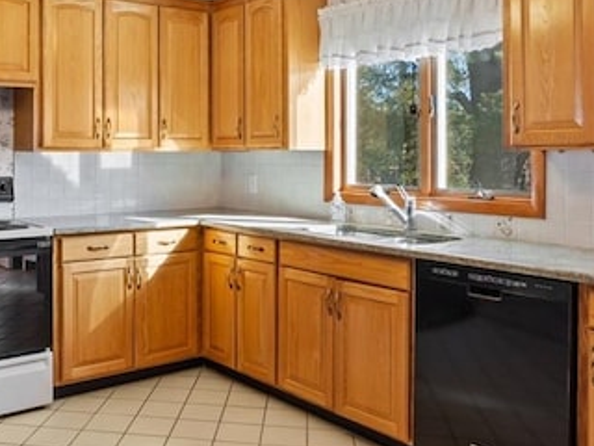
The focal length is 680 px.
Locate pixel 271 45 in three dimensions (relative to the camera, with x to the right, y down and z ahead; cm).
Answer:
(-15, -103, 392)

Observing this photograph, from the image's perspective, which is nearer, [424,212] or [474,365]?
[474,365]

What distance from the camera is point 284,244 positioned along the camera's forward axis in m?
3.49

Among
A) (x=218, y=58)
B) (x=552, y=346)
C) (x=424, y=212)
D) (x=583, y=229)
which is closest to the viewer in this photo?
(x=552, y=346)

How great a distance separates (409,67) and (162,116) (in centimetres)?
147

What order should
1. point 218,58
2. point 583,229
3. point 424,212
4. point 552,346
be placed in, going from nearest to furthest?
1. point 552,346
2. point 583,229
3. point 424,212
4. point 218,58

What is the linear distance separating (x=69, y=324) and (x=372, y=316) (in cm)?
156

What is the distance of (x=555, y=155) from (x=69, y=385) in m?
2.60

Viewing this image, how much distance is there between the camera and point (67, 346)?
3481 mm

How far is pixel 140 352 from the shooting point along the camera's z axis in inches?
149

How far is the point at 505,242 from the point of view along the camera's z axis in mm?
3178

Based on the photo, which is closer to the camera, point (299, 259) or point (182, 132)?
point (299, 259)

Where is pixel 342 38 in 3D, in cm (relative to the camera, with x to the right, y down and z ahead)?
(25, -104, 382)

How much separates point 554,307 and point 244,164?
8.49 feet

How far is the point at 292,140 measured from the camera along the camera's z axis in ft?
12.7

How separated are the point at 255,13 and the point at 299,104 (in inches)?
25.0

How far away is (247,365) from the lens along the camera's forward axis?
3.78 meters

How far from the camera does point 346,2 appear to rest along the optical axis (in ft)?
12.6

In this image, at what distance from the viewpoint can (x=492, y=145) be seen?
3.40m

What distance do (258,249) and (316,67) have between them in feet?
3.75

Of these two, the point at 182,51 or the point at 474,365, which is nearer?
the point at 474,365

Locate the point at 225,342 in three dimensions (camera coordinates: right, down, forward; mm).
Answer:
(-414, 677, 3912)

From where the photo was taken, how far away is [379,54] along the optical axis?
3.67 meters
